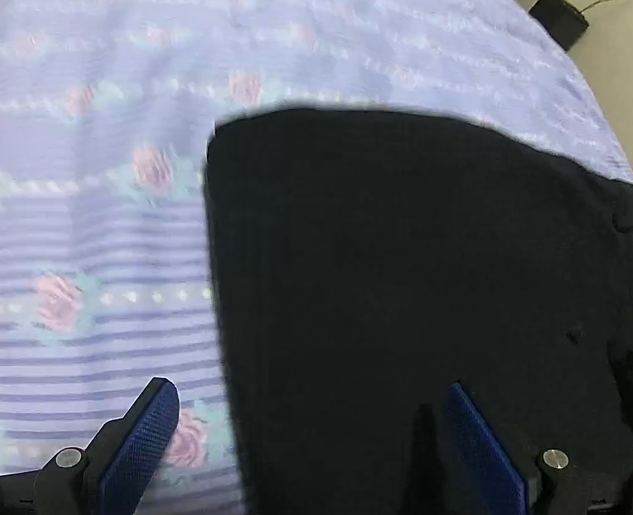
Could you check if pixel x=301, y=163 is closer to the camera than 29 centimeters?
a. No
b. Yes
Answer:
b
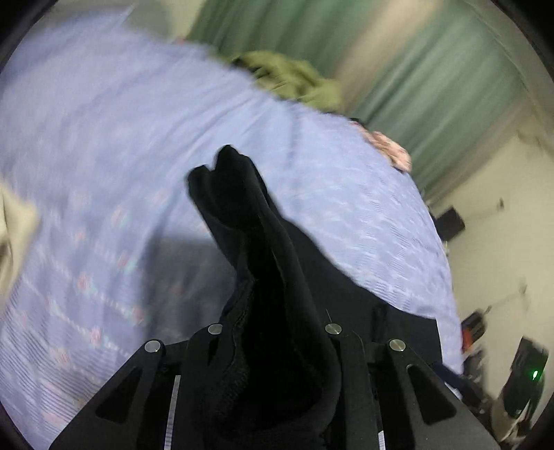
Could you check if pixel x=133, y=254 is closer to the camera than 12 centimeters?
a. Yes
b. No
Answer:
b
